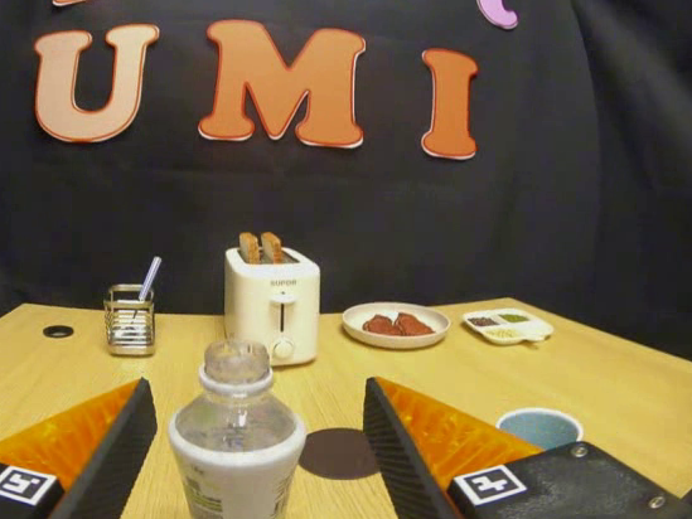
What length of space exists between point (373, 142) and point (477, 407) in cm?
63.5

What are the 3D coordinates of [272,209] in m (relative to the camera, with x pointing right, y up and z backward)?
(-0.144, 0.113, -0.803)

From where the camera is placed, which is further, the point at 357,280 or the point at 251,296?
the point at 357,280

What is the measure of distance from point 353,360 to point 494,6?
1.158 meters

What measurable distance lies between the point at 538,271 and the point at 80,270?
1.150 meters

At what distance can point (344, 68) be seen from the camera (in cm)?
80.0

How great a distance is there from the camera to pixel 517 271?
1062 mm

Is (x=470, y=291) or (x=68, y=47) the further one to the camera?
(x=470, y=291)

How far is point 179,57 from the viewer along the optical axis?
694 millimetres

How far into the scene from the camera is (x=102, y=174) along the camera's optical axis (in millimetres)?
698

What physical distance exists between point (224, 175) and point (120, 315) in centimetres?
38.3

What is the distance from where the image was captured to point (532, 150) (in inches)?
40.56

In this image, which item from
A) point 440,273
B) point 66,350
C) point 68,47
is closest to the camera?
point 66,350

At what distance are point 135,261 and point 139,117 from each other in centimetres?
33.6

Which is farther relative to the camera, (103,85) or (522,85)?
(522,85)

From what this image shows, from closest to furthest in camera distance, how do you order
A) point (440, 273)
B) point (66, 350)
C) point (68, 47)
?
point (66, 350), point (68, 47), point (440, 273)

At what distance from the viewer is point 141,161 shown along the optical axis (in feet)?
2.341

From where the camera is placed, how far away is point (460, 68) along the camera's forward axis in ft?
2.993

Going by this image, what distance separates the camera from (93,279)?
28.84 inches

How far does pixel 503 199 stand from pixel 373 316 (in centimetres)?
54.2

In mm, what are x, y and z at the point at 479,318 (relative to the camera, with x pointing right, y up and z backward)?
(254, -129, -748)

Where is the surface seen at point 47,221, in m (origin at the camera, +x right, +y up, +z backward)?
(-0.603, 0.077, -0.680)

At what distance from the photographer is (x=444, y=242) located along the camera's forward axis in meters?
0.957
